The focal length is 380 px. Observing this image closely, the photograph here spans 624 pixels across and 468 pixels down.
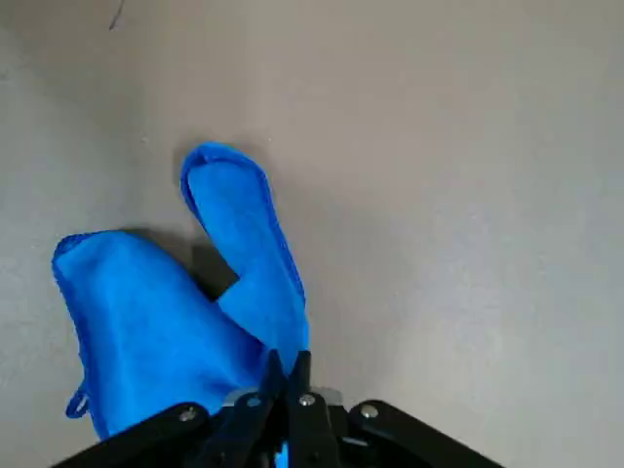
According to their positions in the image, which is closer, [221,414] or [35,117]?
[221,414]

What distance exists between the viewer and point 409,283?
22.8 cm

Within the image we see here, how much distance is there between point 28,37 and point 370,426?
0.864 ft

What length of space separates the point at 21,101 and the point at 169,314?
0.152 meters

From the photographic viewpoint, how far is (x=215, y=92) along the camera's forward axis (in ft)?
0.710

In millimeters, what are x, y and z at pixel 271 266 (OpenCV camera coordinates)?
(-20, 15, 182)

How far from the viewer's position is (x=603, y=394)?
238 millimetres

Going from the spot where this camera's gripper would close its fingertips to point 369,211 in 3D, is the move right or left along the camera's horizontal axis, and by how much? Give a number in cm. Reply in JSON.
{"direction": "right", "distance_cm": 4.2}

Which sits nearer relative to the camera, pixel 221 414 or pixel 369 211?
pixel 221 414

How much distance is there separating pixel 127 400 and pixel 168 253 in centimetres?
7.5

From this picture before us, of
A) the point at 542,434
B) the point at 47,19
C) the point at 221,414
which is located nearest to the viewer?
the point at 221,414

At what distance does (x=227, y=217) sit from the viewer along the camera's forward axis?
0.193 meters

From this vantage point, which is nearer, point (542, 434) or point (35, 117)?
point (35, 117)

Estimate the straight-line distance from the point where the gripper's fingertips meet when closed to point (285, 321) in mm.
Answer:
22

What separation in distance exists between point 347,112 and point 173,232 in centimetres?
12.4

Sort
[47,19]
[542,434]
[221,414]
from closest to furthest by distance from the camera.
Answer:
1. [221,414]
2. [47,19]
3. [542,434]

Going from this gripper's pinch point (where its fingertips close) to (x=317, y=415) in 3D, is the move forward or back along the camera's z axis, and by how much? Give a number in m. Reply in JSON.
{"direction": "back", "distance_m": 0.055}

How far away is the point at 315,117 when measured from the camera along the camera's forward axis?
219 mm

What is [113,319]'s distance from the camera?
0.189 metres

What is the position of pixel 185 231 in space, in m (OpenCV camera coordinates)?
(-0.075, -0.002, 0.222)

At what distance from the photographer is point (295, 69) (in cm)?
21.6

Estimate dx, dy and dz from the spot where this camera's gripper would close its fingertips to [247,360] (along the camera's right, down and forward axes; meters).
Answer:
(-0.023, 0.005, 0.025)

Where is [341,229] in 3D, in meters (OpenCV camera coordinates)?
(0.017, -0.004, 0.225)

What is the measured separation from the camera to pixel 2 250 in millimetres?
220

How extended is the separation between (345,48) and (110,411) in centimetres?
23.2

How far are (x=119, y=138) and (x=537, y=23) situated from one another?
0.252 metres

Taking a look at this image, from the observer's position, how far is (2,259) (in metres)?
0.221
